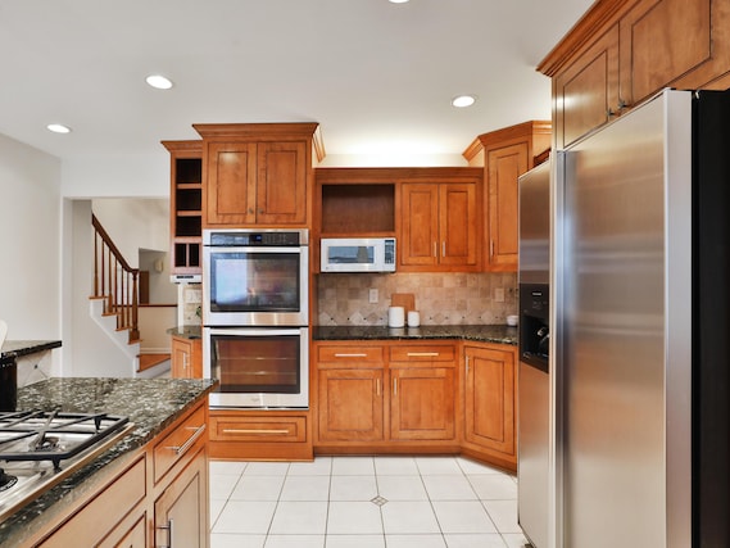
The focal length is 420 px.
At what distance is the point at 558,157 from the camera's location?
5.40ft

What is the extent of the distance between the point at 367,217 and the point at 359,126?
900 mm

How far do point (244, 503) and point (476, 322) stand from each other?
2.37 metres

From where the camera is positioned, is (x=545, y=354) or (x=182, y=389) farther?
(x=545, y=354)

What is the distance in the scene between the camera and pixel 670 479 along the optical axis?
1.11 meters

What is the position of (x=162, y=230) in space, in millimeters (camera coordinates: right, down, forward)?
(-4169, -896, 8464)

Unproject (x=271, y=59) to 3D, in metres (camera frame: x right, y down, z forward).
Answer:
(-0.48, -1.09, 2.12)

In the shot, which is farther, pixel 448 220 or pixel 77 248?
pixel 77 248

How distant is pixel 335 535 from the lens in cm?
219

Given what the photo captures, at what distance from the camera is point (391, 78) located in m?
2.38

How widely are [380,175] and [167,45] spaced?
74.0 inches

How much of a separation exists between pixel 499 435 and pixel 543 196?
1.85 metres

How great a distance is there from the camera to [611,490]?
1349 millimetres

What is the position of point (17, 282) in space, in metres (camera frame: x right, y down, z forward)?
(-2.85, 0.07, 3.32)

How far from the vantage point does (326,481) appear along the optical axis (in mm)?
2771

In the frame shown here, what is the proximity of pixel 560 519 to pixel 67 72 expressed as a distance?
10.4 feet

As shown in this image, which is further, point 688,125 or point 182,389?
point 182,389

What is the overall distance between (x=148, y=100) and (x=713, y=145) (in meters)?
2.81

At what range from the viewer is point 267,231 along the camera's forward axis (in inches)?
120

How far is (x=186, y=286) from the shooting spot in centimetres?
392

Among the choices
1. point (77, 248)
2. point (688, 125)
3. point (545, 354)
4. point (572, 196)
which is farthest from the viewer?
point (77, 248)

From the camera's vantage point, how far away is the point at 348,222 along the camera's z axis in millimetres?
3796

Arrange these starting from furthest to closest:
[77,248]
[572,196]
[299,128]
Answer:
1. [77,248]
2. [299,128]
3. [572,196]
